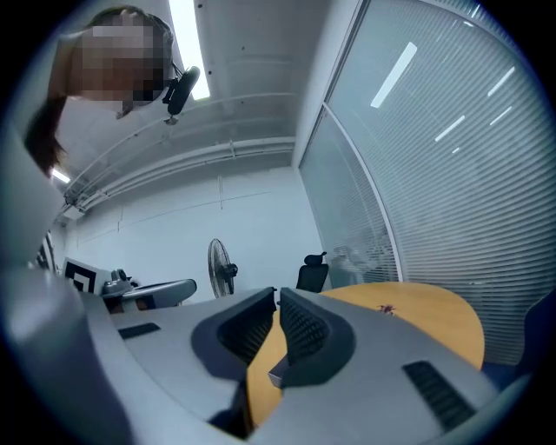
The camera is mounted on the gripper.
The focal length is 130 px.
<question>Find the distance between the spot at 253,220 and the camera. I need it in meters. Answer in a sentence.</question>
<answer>It's 2.02 m away.</answer>
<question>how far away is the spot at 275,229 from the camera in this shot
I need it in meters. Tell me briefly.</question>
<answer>Maybe 1.98 m.</answer>
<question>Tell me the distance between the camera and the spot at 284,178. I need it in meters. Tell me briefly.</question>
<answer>2.27 m.</answer>
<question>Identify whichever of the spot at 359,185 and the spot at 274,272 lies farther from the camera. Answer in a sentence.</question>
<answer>The spot at 274,272 is farther.</answer>
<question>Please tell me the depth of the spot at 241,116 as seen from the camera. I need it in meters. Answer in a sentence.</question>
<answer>Its depth is about 2.00 m.</answer>
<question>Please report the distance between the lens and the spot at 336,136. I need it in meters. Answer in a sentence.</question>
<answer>I'd say 1.05 m.</answer>
